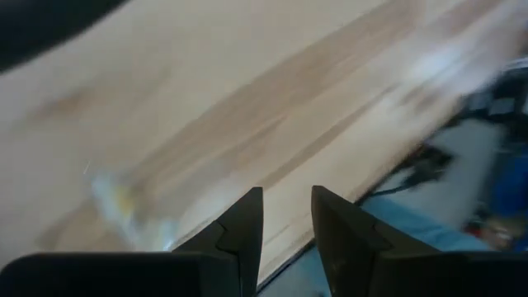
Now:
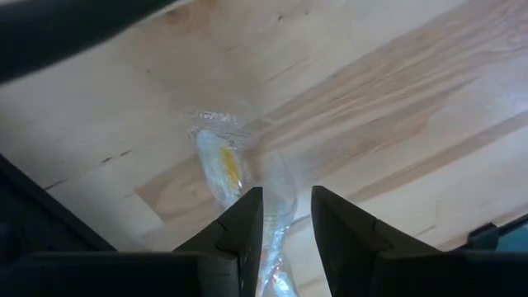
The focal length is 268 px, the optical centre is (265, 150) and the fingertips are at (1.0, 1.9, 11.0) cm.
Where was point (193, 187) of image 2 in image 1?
[86, 229]
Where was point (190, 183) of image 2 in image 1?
[83, 226]
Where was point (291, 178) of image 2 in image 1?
[173, 204]
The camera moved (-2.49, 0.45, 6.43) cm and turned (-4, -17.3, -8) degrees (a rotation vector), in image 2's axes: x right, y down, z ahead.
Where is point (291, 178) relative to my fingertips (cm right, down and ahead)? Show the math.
Match in image 1: (173, 204)
Lens distortion: small
Corrected for the turn = (173, 204) rotated by (4, 17.3, 8) degrees = (253, 175)
Shift in x = 253 - 291 = -38 px
Pixels from centre = 253 - 265 = -12 px
Depth = (focal length · move right - pixels from centre · move ahead) / shift = (268 · (-2.49) - (-12) · 6.43) / (-38) = (-667.32 - (-77.16)) / (-38) = -590.16 / (-38) = 15.5 cm
Right of the camera = (x - centre x) · depth / focal length = (291 - 265) · 15.5 / 268 = 1.5 cm
Down from the camera = (y - centre y) · depth / focal length = (178 - 150) · 15.5 / 268 = 1.6 cm
From the fingertips = (right, down, depth) - fingertips = (1.5, 1.6, 15.5) - (1.0, 1.9, 11.0) = (0.5, -0.3, 4.5) cm
Would the fingertips close on that exact spot? no
